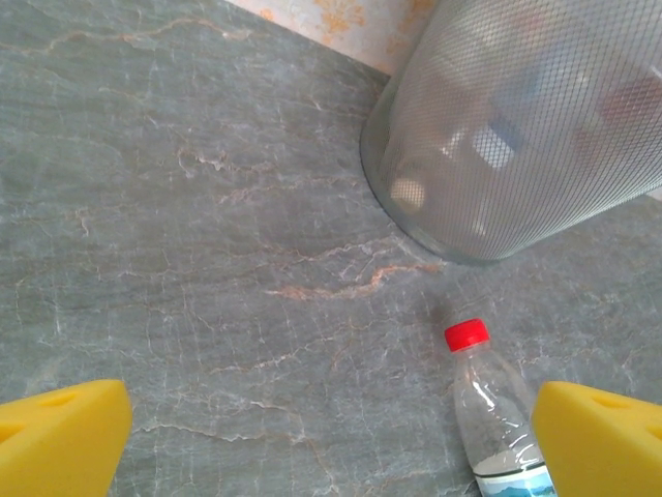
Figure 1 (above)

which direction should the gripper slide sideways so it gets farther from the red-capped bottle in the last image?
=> Left.
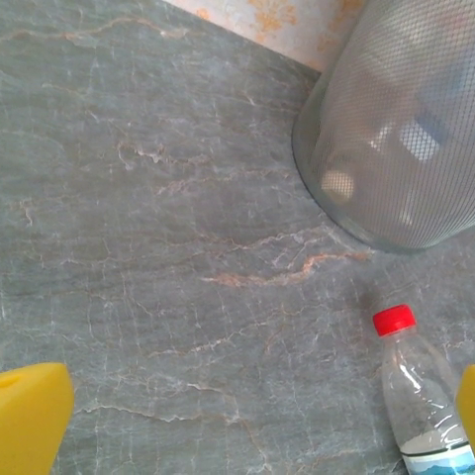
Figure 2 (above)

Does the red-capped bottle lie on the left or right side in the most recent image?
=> Right.
